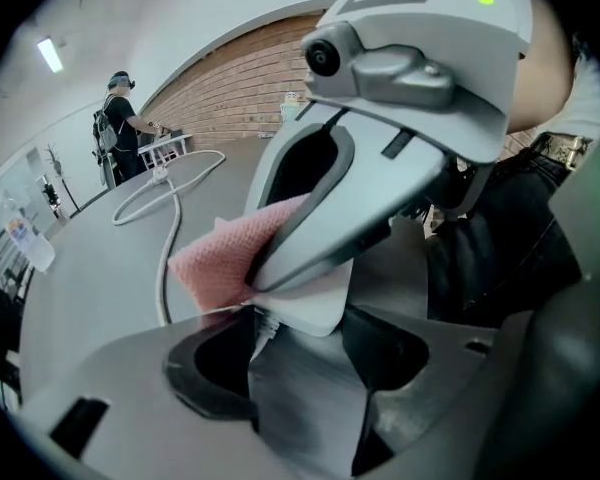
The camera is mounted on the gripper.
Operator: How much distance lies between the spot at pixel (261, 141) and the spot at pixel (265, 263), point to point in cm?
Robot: 69.8
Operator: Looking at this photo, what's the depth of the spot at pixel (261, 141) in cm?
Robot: 59.3
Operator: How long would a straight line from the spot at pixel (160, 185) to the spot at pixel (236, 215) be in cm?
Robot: 28.0
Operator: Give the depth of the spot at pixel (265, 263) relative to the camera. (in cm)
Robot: 8.8
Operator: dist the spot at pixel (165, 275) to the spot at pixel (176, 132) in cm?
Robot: 221.9
